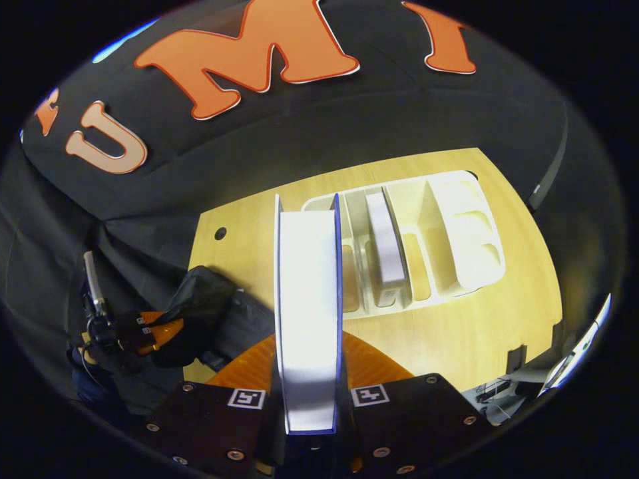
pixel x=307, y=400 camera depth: 0.09 m
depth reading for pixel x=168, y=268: 0.86 m
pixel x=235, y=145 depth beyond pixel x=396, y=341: 0.08 m
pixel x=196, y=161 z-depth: 0.49 m
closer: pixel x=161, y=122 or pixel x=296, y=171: pixel x=161, y=122
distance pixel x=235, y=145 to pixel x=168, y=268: 0.79 m
